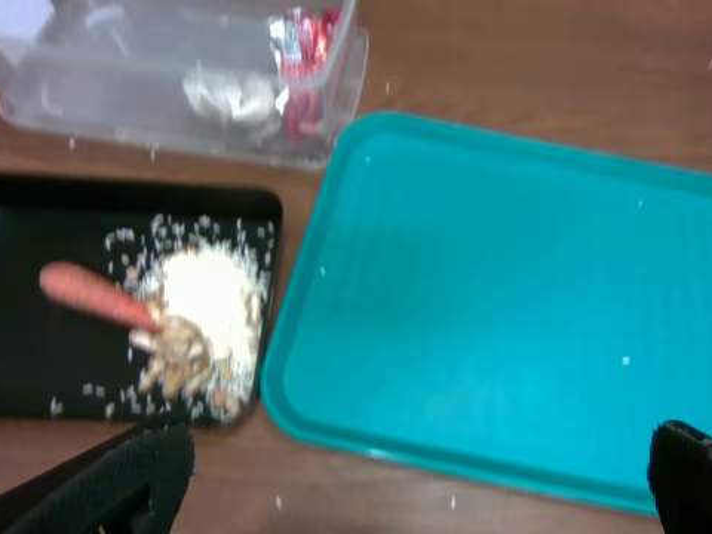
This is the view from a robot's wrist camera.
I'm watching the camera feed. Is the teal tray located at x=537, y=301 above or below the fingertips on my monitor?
Above
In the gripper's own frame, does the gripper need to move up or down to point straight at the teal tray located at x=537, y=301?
Down
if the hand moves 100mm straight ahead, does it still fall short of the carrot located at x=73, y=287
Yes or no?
Yes
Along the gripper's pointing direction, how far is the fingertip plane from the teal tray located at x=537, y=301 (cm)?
27.7cm
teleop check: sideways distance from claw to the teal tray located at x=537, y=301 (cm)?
Right by 9.5cm
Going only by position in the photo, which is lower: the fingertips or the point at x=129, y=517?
The point at x=129, y=517
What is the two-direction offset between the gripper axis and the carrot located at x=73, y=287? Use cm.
Left by 25.6cm, down by 9.4cm
